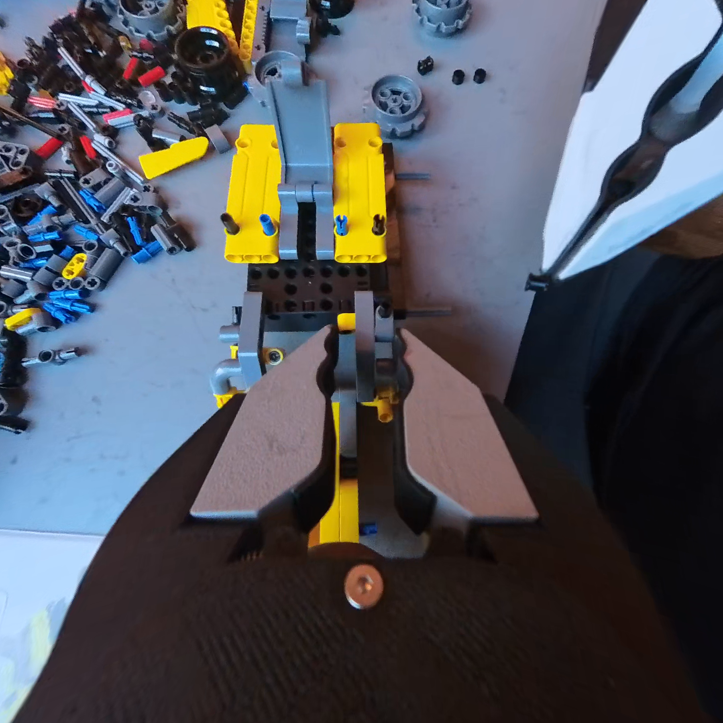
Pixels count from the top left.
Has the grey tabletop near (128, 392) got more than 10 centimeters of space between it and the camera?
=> Yes
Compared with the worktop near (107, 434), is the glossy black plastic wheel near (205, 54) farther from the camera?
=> Yes
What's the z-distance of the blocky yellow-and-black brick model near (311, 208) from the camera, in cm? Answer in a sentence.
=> From where the picture was taken, the blocky yellow-and-black brick model near (311, 208) is about 15 centimeters away.
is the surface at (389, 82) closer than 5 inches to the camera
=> No
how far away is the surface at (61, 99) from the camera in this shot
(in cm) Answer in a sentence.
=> Along the camera's viewing axis, the surface at (61, 99) is 19 centimeters out.
